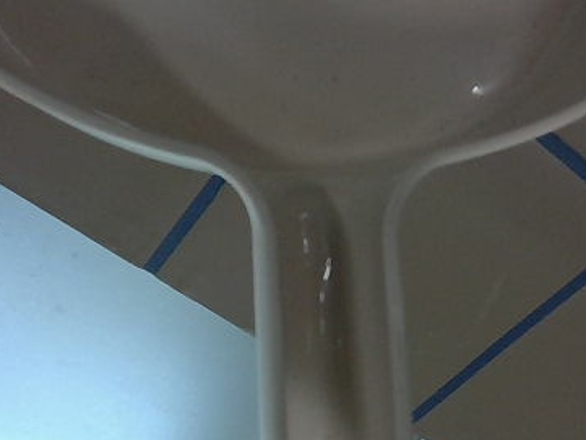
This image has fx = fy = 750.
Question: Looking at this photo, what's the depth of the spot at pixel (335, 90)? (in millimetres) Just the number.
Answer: 226

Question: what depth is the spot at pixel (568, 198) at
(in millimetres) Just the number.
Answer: 477

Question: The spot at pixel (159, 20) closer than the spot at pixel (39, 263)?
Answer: Yes

